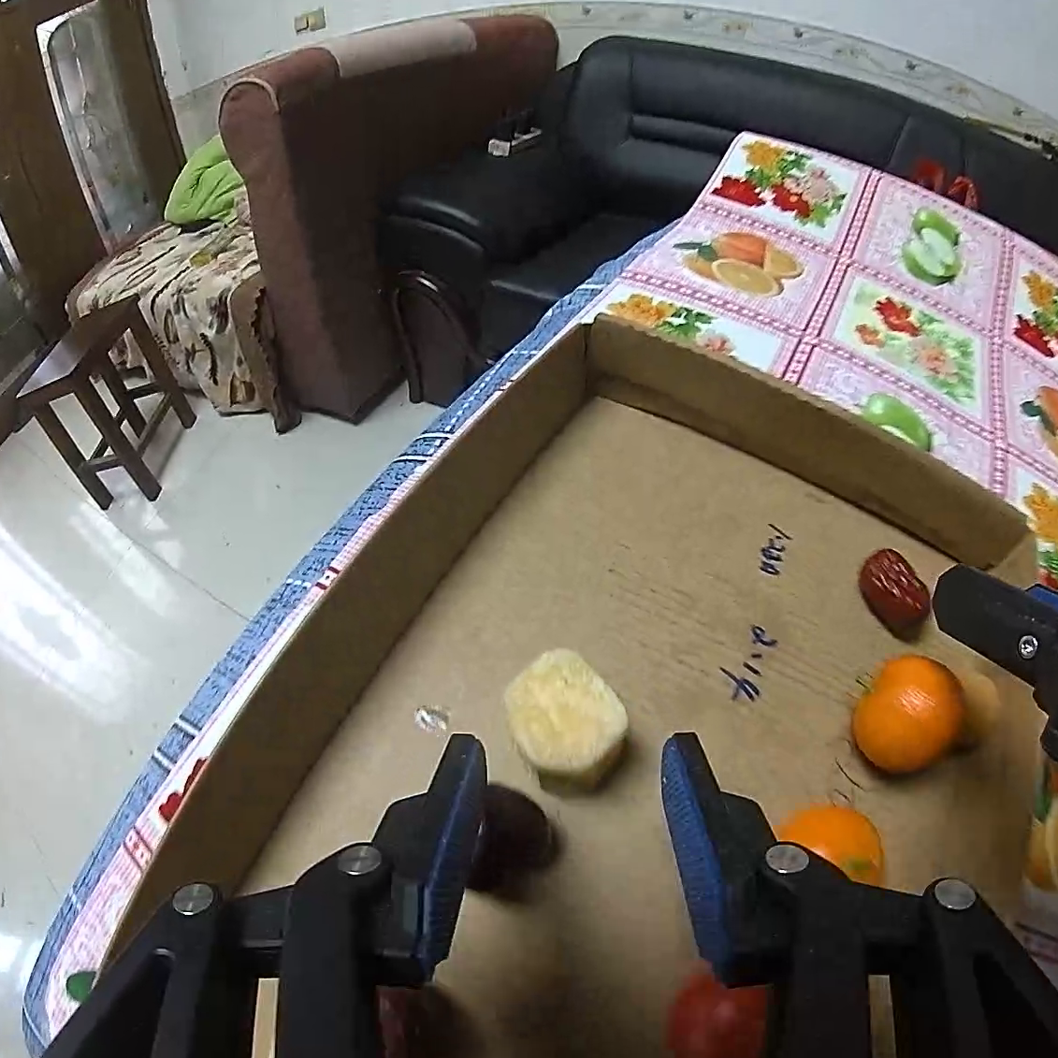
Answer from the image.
How wide do my fingers need to spread to hold the pale yellow fruit chunk at (566, 719)?
3 cm
distance camera the pale yellow fruit chunk at (566, 719)
14 cm
If you measured straight from the cardboard box at (608, 508) to the wrinkled red date at (893, 592) with a ruler, what would you get?
11 cm
What is the depth value of the wrinkled red date at (893, 592)?
18 cm
